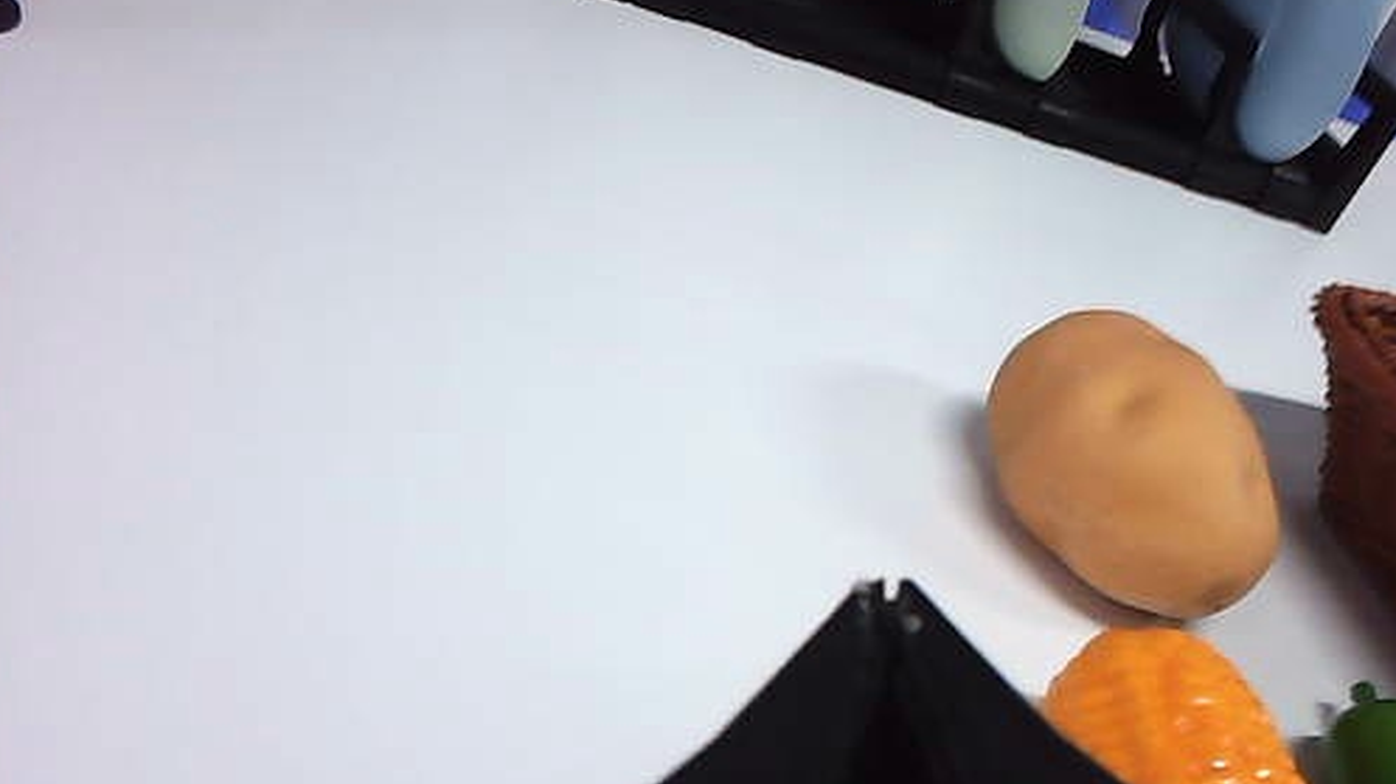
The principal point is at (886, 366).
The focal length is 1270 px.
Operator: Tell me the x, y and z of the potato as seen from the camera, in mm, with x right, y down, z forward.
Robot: (58, 21, 303)
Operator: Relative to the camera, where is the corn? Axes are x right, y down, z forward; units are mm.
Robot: (49, 62, 238)
